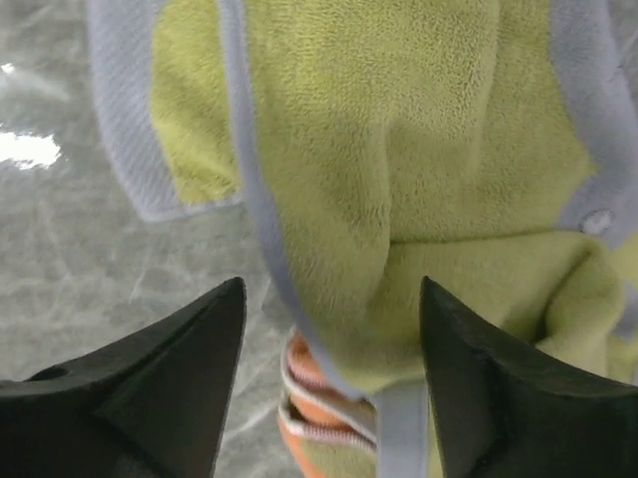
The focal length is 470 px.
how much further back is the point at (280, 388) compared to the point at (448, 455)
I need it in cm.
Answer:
12.4
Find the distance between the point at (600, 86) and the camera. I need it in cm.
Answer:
15.9
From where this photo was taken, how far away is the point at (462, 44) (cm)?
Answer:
14.2
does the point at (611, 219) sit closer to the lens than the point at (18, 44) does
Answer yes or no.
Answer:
No
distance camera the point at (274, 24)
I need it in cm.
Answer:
13.3
